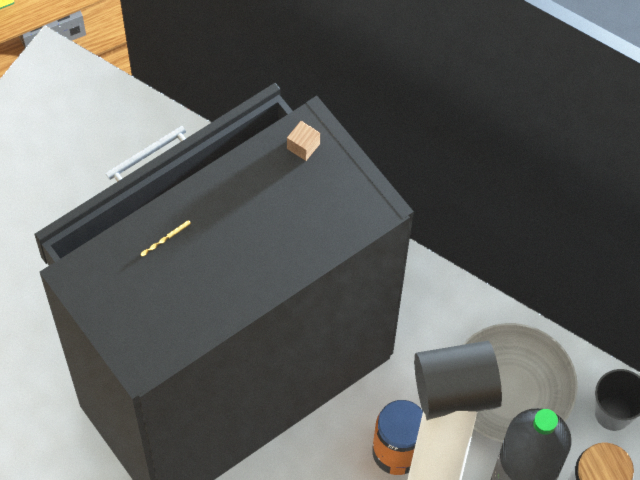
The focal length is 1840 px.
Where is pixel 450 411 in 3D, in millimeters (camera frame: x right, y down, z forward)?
(147, 194, 2072)

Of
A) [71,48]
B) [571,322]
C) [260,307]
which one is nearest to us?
[260,307]

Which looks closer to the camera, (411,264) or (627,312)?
(411,264)

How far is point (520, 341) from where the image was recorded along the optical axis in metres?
2.755

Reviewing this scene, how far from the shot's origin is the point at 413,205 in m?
3.236

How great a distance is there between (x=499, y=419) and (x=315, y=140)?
2.022 feet

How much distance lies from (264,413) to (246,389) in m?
0.144

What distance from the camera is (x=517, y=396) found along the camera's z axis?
2734 millimetres

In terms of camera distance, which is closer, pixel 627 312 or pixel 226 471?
pixel 226 471

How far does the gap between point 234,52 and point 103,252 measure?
0.939 meters

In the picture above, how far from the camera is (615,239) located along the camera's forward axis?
2.908 metres

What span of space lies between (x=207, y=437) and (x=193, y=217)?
35.2 centimetres

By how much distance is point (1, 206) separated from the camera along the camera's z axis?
2.857 metres

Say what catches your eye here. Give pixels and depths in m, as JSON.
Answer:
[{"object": "bottle", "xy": [533, 447], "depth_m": 2.426}, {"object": "cup", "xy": [617, 399], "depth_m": 2.735}]

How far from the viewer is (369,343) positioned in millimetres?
2631

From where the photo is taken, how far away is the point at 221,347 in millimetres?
2250

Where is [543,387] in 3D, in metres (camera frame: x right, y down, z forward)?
(0.334, 0.220, 2.741)

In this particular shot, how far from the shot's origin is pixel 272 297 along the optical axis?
226.4 cm
